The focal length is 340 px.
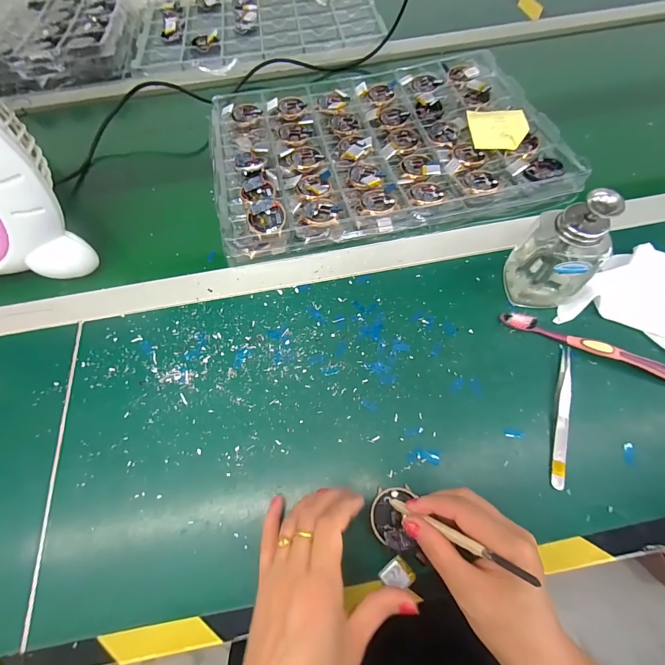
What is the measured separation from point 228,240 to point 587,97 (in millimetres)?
1131

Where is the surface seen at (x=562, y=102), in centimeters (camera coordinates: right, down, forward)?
(66.7, -66.8, 99.2)

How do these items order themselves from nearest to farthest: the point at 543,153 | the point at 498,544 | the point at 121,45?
the point at 498,544 → the point at 543,153 → the point at 121,45

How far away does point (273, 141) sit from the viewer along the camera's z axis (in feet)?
1.59

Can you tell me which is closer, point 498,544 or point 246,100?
point 498,544

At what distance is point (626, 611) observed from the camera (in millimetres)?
818

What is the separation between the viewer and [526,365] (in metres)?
0.33

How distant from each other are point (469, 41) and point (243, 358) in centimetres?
71.0

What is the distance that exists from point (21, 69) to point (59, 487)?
677 mm

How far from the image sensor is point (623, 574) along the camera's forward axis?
847mm

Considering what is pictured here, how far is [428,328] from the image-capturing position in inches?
14.03

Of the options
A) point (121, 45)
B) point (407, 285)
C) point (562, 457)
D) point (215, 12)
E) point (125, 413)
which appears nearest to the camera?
point (562, 457)

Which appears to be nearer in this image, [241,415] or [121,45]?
[241,415]

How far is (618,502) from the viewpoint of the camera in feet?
0.91

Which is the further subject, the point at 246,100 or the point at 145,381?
the point at 246,100

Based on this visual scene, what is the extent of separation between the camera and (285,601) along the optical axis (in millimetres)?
210

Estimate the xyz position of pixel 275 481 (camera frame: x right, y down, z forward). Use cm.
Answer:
(-5.0, 13.0, 29.9)

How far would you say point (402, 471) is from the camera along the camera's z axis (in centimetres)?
29.7

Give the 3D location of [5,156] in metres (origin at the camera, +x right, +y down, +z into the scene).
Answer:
(-0.281, -0.151, 0.293)

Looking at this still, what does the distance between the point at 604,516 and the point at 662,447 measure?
8.4cm

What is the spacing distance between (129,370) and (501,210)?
463mm

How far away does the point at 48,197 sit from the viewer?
333 millimetres

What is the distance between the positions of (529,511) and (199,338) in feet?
1.13
